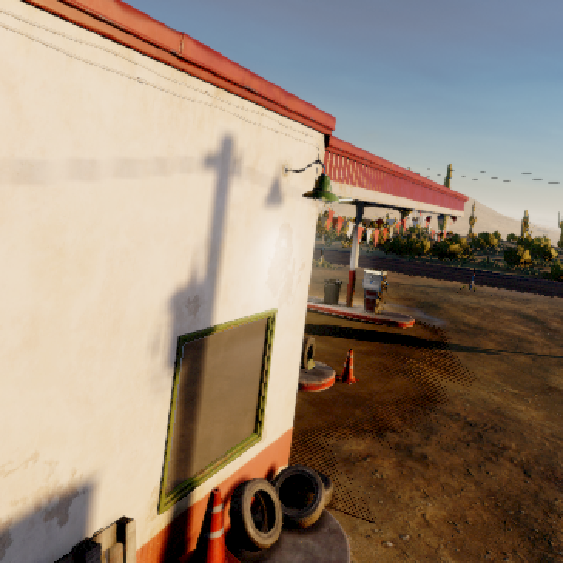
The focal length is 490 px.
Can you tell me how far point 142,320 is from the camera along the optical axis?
165 inches

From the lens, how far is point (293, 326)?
6674mm

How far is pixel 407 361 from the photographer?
1341 centimetres

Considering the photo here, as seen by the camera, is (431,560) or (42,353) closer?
(42,353)

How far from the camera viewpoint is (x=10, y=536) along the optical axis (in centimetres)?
360

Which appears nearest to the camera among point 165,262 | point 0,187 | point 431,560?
point 0,187

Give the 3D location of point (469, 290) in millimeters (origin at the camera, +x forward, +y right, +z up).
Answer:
(24191, 9464, -364)

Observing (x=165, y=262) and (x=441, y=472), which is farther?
(x=441, y=472)

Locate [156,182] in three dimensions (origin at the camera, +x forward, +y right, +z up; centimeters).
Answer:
(398, -98, 81)

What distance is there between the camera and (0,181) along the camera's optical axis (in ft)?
9.65

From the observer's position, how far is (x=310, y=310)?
1818cm

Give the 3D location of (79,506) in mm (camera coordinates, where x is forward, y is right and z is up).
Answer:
(4058, -1422, -1567)

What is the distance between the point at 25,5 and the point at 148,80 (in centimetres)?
101

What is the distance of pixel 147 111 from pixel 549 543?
6.81 metres

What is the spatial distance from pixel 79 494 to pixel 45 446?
58 cm

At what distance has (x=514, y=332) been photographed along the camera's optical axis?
17.3 m

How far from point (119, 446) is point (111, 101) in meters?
2.66

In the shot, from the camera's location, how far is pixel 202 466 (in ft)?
18.1

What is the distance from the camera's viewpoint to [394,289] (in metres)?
23.2

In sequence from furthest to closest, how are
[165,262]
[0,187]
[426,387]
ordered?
[426,387], [165,262], [0,187]

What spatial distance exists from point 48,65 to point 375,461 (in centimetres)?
701

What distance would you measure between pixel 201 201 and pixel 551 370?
12.4m

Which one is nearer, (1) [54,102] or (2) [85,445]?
(1) [54,102]
